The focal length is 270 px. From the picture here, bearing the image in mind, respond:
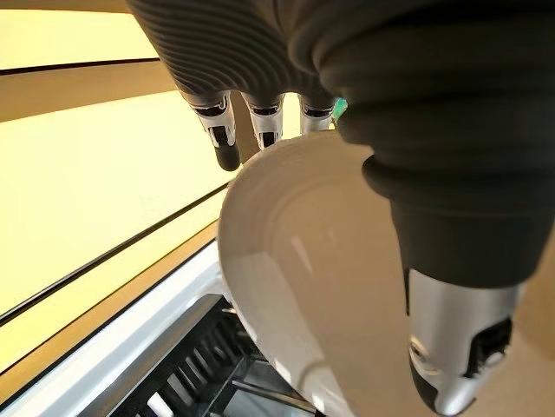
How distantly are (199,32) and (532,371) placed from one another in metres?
0.17

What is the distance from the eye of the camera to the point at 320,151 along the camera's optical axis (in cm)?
12.1

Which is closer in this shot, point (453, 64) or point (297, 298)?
point (453, 64)

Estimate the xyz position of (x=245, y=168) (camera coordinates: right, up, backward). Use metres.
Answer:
(-0.019, 0.027, -0.136)

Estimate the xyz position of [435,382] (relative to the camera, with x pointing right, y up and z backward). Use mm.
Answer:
(42, -43, -74)

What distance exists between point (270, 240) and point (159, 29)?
0.12 metres

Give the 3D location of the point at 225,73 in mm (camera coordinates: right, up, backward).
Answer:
(-18, 46, -83)

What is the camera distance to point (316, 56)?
2.21 inches

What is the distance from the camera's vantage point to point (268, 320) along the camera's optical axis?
0.585 ft

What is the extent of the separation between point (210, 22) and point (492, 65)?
0.06 metres

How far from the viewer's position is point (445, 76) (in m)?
0.04

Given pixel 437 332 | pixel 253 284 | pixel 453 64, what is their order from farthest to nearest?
pixel 253 284 → pixel 437 332 → pixel 453 64

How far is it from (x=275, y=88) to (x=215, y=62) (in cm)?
2.2

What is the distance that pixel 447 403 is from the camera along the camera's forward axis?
7.7 cm

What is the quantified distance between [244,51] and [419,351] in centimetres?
9.2

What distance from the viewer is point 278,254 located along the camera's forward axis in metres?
0.17

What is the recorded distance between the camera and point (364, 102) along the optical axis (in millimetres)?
54

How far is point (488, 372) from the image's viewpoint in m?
0.07

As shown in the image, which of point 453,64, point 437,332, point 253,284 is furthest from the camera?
point 253,284

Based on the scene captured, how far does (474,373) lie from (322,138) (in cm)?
9.2

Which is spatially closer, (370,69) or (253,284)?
(370,69)

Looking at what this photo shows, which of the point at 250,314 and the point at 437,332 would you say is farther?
the point at 250,314

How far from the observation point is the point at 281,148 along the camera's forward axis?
4.95 inches
